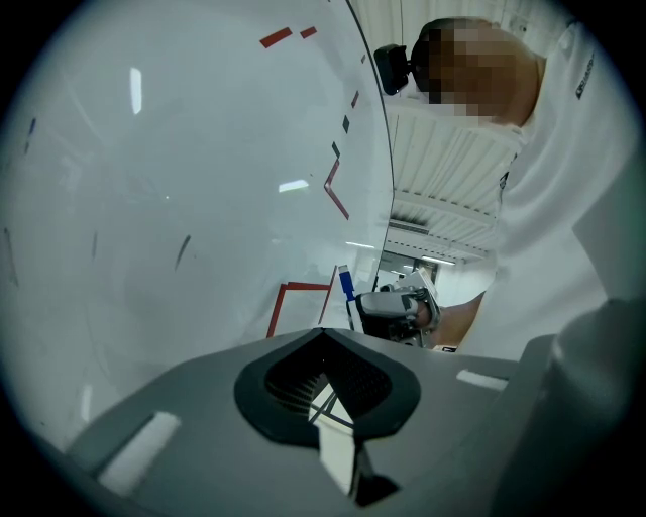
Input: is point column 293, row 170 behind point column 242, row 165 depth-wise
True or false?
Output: True
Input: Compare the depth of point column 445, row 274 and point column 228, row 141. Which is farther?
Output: point column 445, row 274
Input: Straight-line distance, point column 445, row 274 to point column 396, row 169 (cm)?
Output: 466.7
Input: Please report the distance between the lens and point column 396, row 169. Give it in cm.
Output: 207.9
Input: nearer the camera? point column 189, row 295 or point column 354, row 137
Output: point column 189, row 295
